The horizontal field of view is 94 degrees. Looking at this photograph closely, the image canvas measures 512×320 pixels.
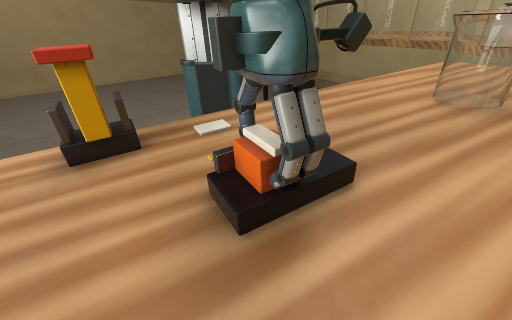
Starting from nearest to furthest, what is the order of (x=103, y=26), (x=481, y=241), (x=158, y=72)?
(x=481, y=241)
(x=103, y=26)
(x=158, y=72)

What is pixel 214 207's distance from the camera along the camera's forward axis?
23.4cm

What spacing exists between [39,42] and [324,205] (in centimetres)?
581.6

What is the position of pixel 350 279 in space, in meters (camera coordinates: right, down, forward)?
(0.065, 0.082, 0.165)

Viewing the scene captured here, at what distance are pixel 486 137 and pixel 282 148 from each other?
351 millimetres

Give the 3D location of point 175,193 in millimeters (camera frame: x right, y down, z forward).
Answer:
(-86, 36, 256)

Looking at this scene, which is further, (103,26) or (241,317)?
(103,26)

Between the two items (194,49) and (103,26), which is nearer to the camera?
(194,49)

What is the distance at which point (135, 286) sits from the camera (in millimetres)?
167

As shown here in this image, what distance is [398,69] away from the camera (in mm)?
3300

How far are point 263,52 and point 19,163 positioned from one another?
385mm

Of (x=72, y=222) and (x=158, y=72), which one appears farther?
(x=158, y=72)

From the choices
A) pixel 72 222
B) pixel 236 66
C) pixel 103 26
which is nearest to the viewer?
pixel 236 66

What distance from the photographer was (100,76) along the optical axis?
4.75m

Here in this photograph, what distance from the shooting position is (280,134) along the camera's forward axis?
0.533ft

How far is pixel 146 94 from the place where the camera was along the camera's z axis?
401.4 centimetres

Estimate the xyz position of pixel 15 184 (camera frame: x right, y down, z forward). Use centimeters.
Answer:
(-28.7, 2.9, 28.5)

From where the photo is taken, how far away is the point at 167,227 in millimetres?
214

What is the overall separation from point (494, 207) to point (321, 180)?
0.16 m

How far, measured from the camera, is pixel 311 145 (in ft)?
0.55

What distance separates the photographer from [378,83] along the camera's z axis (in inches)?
24.50

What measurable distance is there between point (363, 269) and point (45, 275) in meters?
0.23

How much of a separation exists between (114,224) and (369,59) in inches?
164.62
